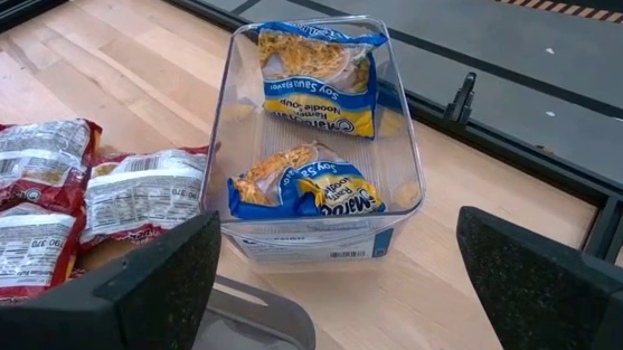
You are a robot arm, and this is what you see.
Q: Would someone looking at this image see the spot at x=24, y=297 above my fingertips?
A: No.
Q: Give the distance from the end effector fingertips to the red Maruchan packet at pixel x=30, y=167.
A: 384 mm.
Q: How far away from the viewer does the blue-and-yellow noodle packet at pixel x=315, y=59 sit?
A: Somewhere near 357 mm.
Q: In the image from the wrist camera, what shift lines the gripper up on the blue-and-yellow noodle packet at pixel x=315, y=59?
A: Translate 2 mm left and 27 mm up.
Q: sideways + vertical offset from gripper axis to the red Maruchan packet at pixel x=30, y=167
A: The gripper should go 289 mm left and 74 mm down.
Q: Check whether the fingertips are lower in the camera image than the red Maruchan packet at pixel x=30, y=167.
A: Yes.
